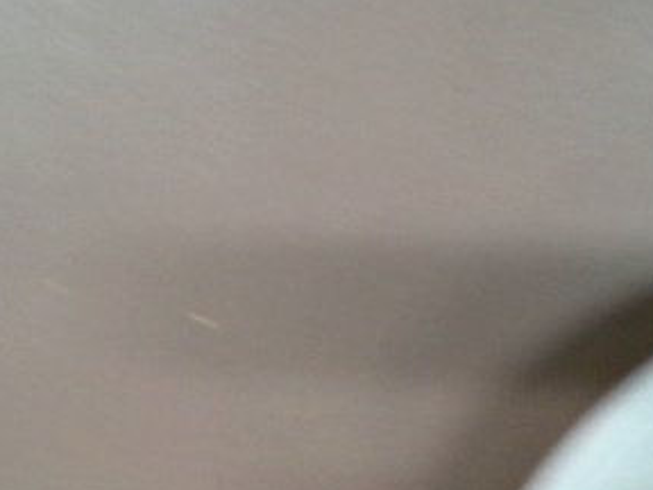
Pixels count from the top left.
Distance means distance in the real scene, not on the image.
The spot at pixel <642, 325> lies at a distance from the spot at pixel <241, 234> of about 9.2 centimeters.
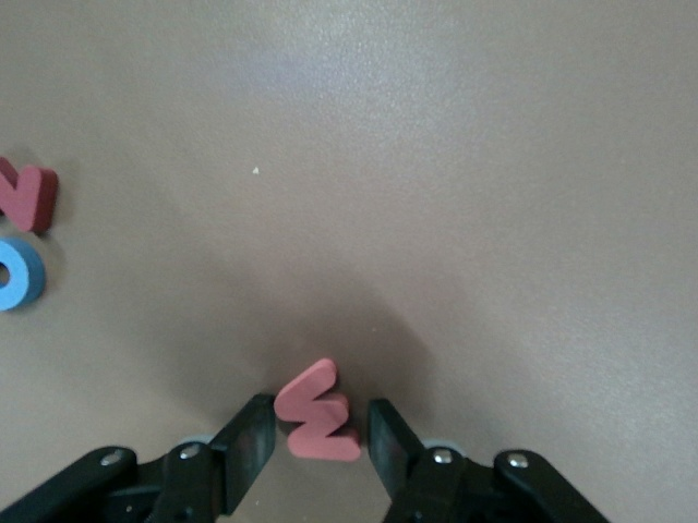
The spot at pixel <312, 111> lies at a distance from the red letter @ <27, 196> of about 9.9 centimeters.
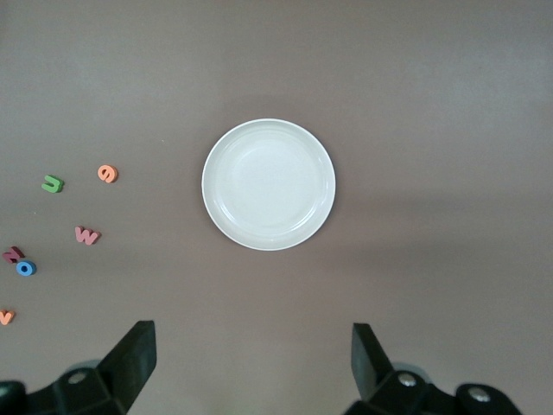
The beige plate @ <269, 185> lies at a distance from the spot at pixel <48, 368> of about 51.9 centimeters.
